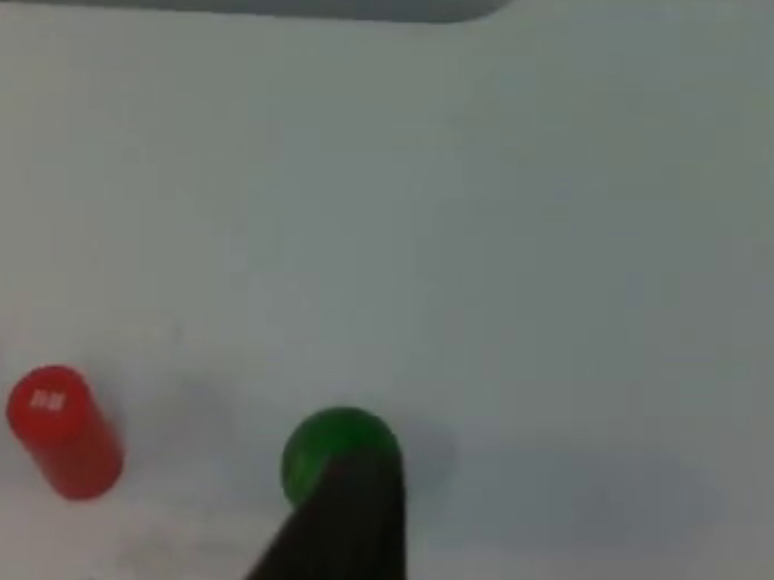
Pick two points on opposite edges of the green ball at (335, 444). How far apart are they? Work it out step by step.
Physical size ~ 4.1 cm
Endpoints: (281, 472), (381, 421)
Size in pixels = sqrt((381 - 281)**2 + (472 - 421)**2) = 112 px
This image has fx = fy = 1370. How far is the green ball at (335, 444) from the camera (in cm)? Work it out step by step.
Depth = focal length * physical size / size in pixels = 1370 * 4.1 / 112 = 50.2 cm
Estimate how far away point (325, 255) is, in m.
0.596
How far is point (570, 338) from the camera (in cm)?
57.1
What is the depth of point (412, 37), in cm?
67.3
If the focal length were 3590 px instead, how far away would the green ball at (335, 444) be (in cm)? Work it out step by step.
Depth = focal length * physical size / size in pixels = 3590 * 4.1 / 112 = 131.4 cm
